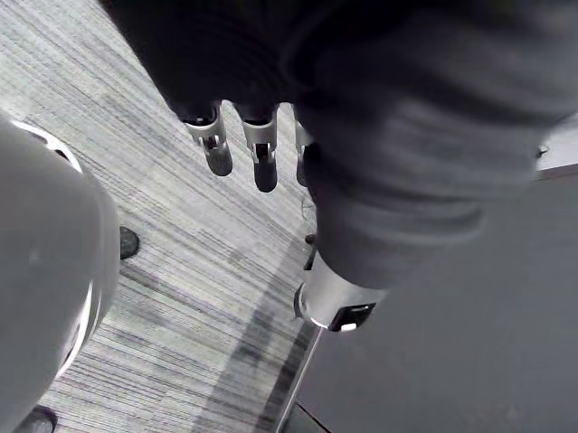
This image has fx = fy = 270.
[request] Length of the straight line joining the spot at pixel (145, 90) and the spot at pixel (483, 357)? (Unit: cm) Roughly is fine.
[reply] 69 cm
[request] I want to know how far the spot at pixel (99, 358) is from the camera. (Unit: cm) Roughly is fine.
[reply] 49 cm
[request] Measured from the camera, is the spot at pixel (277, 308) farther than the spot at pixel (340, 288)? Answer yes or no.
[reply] yes
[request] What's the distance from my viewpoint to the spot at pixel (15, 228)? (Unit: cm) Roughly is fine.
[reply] 13 cm
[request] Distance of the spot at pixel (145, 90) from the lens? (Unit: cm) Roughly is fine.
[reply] 56 cm
